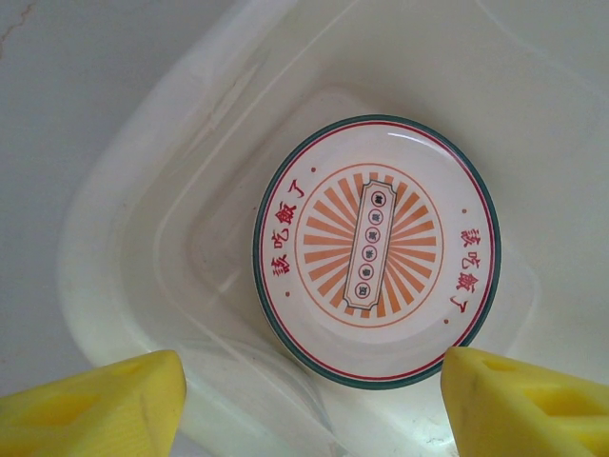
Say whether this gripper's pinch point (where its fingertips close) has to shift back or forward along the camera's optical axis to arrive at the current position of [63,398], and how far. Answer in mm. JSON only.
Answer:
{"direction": "back", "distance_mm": 23}

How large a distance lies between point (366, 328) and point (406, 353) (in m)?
0.032

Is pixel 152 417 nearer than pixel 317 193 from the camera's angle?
Yes

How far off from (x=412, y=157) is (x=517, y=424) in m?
0.217

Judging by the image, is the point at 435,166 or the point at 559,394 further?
the point at 435,166

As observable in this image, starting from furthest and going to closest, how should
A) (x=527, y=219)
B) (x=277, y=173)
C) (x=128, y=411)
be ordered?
1. (x=527, y=219)
2. (x=277, y=173)
3. (x=128, y=411)

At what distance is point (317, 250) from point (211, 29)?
0.595 ft

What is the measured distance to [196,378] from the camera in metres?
0.262

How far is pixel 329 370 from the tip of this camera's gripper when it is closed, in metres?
0.153

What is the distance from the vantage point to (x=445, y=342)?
257 millimetres

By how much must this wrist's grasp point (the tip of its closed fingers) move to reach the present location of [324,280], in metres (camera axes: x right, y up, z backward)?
(0.011, 0.000, -0.154)

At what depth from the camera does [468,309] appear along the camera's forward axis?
0.264 metres

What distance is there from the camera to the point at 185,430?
0.258 meters

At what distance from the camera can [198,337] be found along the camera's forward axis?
26.3cm

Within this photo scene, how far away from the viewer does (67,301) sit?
0.797 feet

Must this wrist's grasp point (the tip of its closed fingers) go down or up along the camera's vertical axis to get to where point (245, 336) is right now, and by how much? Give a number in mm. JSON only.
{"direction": "down", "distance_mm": 44}

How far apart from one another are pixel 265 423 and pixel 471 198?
0.222 meters

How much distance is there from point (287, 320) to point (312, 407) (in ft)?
0.311

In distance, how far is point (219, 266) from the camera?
0.880ft

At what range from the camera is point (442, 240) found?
0.268m

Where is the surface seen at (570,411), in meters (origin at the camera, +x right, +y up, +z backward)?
(0.049, -0.034, -0.069)

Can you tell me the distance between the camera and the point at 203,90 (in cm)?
27.1

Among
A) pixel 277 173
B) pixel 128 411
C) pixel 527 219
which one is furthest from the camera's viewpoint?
pixel 527 219

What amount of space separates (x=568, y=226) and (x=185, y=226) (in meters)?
0.346

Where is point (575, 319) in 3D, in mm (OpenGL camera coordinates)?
(261, -88, -357)

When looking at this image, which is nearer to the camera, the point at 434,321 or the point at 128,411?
the point at 128,411

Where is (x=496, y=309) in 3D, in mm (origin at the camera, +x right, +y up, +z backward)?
(171, -73, -332)
